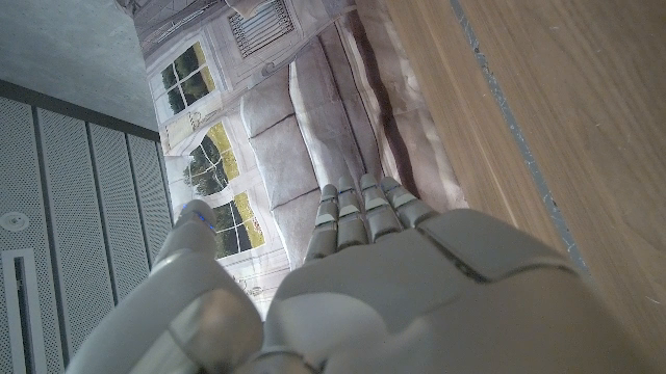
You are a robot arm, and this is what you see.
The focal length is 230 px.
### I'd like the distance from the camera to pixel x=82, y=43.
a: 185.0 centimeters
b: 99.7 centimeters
b: 99.7 centimeters

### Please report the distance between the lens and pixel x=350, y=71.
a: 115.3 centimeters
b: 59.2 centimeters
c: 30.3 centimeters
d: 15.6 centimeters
b: 59.2 centimeters

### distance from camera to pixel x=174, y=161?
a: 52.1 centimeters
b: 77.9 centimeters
b: 77.9 centimeters

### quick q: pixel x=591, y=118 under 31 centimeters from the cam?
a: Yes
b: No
a: Yes

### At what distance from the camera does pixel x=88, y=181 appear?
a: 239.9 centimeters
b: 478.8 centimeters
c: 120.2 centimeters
c: 120.2 centimeters

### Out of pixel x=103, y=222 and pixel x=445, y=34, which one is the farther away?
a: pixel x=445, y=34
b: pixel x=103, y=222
b: pixel x=103, y=222

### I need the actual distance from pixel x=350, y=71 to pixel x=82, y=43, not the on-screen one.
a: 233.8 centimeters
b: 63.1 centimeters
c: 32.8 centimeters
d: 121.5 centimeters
d: 121.5 centimeters

